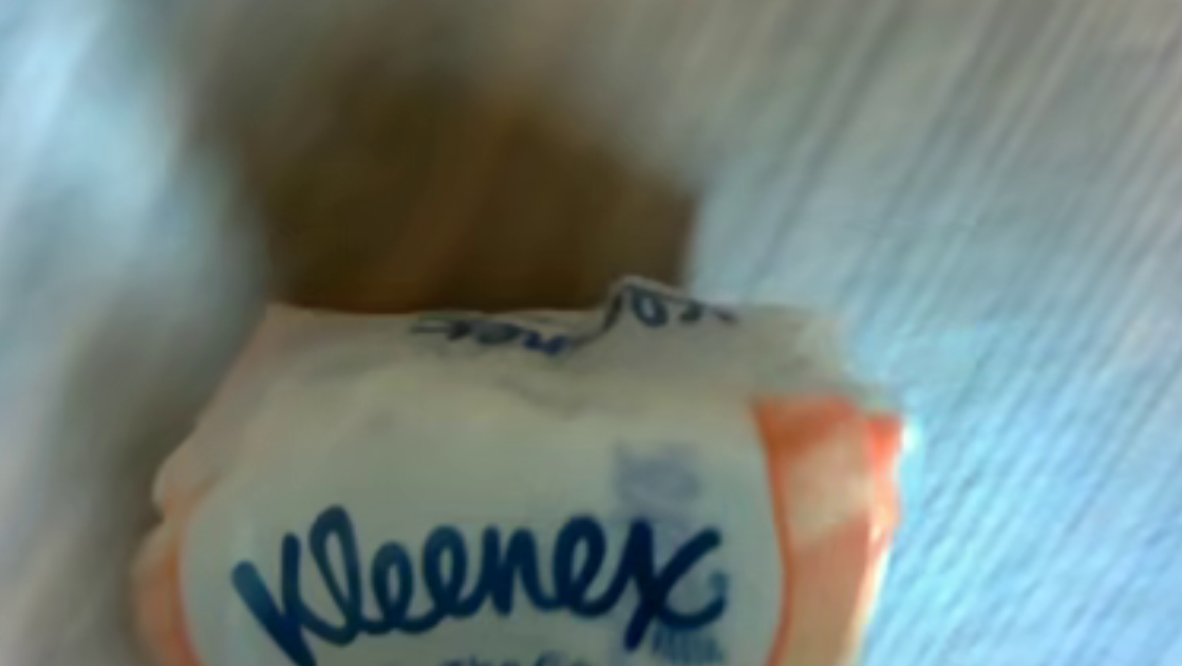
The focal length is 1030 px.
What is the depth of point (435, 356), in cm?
7.1
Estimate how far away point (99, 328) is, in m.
0.091
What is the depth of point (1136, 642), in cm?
11.4
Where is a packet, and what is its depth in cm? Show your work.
Pixel: (511, 569)
Edges: (137, 564), (882, 564)
Size in the image = 882 − 137 = 745 px
True size ≈ 5.0 cm
Distance = focal length × true size / size in the image = 1030 × 5.0 / 745 = 6.9 cm
